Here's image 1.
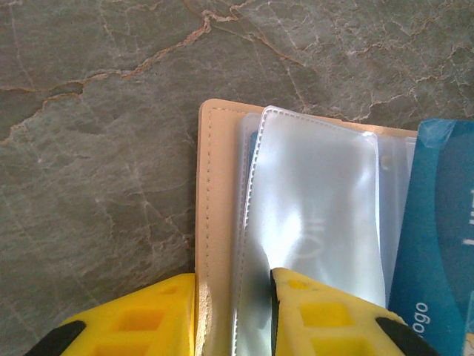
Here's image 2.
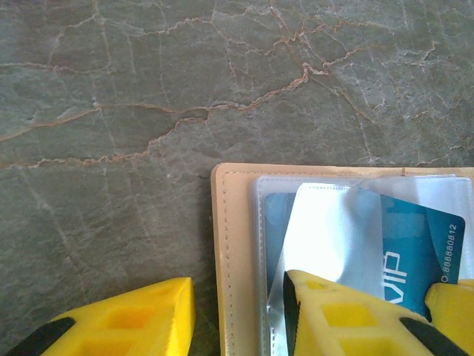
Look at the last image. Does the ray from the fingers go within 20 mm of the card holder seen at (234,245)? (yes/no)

Yes

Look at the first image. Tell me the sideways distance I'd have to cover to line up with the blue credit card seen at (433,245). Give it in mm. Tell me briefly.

Around 69 mm right.

